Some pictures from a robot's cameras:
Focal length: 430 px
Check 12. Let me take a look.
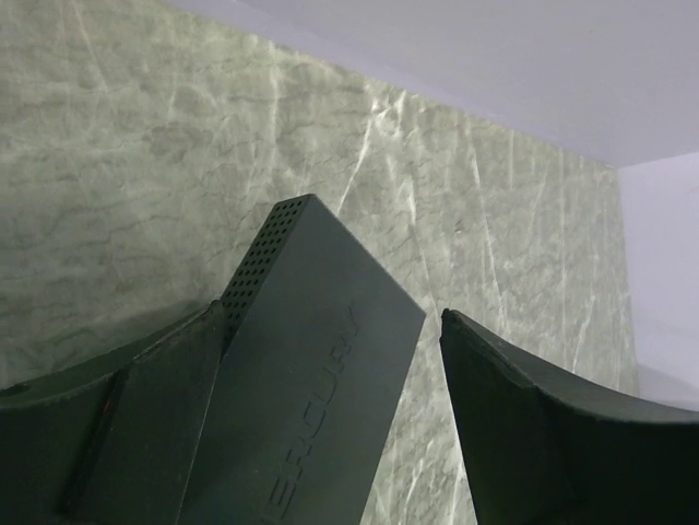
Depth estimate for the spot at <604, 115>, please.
~417 mm
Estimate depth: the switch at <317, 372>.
~173 mm
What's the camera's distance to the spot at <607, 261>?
~650 mm
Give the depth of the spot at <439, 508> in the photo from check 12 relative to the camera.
~276 mm
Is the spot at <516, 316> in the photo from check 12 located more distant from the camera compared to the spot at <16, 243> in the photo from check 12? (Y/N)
Y
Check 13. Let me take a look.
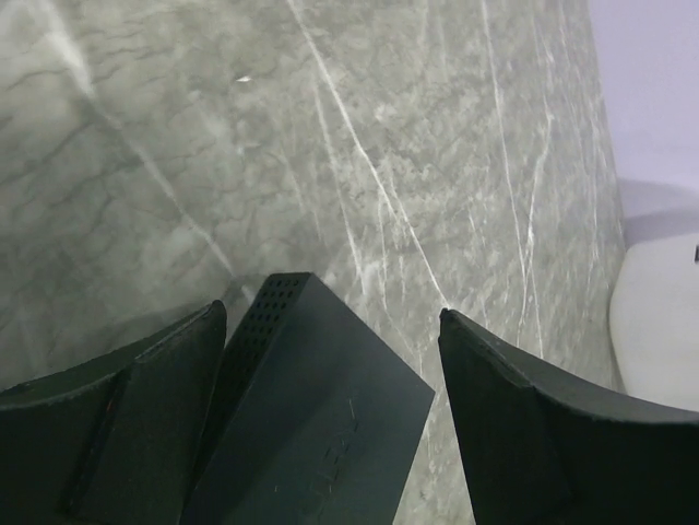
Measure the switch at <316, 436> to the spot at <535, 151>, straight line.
~347 mm
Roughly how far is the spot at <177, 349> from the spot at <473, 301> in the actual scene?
~226 mm
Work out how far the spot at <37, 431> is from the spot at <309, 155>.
~151 mm
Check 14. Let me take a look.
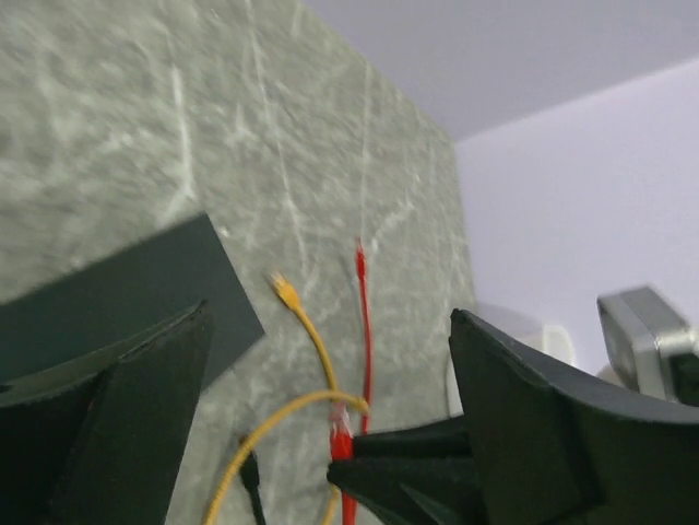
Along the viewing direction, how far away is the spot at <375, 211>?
~544 mm
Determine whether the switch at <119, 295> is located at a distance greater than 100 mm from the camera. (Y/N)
Y
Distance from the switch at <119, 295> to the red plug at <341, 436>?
~141 mm
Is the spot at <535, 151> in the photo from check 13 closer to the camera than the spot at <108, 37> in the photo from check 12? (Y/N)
N
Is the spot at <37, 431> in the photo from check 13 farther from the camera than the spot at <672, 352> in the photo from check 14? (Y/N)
N
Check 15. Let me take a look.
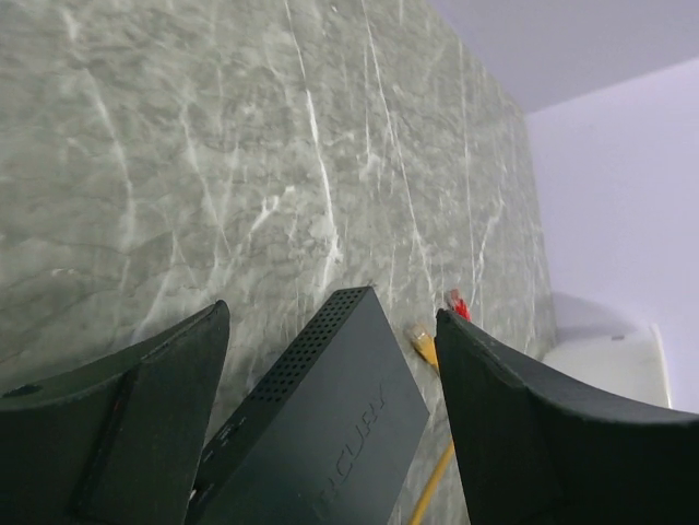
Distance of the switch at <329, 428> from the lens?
~191 mm
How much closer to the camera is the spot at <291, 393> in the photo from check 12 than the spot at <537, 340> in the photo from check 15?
467 mm
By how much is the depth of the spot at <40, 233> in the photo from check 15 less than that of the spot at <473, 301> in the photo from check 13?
161 mm
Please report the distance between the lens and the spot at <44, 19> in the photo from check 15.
~141 mm
